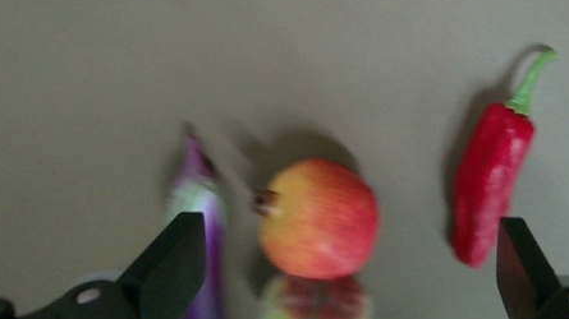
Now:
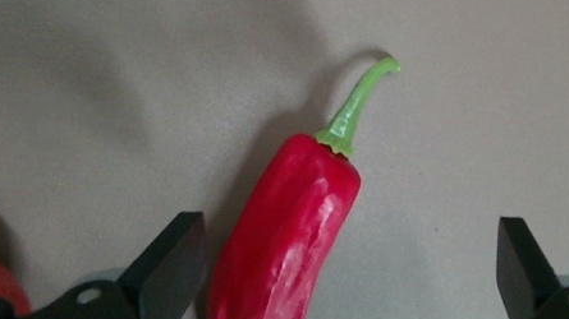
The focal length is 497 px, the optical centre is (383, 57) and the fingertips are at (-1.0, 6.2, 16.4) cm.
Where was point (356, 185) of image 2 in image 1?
[532, 131]
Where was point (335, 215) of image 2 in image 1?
[519, 149]
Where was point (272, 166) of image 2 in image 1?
[481, 123]
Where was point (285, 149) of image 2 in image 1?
[487, 113]
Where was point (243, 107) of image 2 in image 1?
[459, 89]
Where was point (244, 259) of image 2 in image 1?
[471, 173]
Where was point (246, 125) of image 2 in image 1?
[462, 98]
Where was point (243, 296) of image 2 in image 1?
[473, 193]
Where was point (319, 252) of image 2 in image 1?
[512, 169]
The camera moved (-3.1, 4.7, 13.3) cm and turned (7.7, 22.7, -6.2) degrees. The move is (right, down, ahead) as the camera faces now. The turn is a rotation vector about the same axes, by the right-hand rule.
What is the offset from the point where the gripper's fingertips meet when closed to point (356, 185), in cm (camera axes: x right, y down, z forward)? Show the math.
Same point in image 1: (532, 131)
Lens distortion: small
With the camera's turn undone = (532, 131) rotated by (-7.7, -22.7, 6.2) degrees = (320, 203)
Disparity in x = 320 - 356 = -36 px
Pixels from centre = 320 - 383 = -63 px
Depth = (focal length * move right - pixels from centre * move ahead) / disparity = (497 * (-3.1) - (-63) * 13.3) / (-36) = (-1540.7 - (-837.9)) / (-36) = -702.8 / (-36) = 19.5 cm
Right of the camera = (x - centre x) * depth / focal length = (356 - 383) * 19.5 / 497 = -1.1 cm
Down from the camera = (y - centre y) * depth / focal length = (185 - 57) * 19.5 / 497 = 5.0 cm
Offset = (right, down, depth) - fingertips = (-1.1, 5.0, 19.5) - (-1.0, 6.2, 16.4) = (-0.1, -1.2, 3.1) cm
Between the fingers? no
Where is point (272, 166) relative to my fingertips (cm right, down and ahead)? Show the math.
Same point in image 1: (481, 123)
Lens distortion: small
With the camera's turn undone = (481, 123) rotated by (-7.7, -22.7, 6.2) degrees = (270, 193)
Disparity in y = 193 - 166 = 27 px
Pixels from centre = 193 - 57 = 136 px
Depth = (focal length * move down - pixels from centre * move ahead) / disparity = (497 * 4.7 - 136 * 13.3) / 27 = (2335.9 - 1808.8) / 27 = 527.1 / 27 = 19.5 cm
Right of the camera = (x - centre x) * depth / focal length = (272 - 383) * 19.5 / 497 = -4.4 cm
Down from the camera = (y - centre y) * depth / focal length = (166 - 57) * 19.5 / 497 = 4.3 cm
Offset = (right, down, depth) - fingertips = (-4.4, 4.3, 19.5) - (-1.0, 6.2, 16.4) = (-3.4, -1.9, 3.1) cm
Between the fingers? no
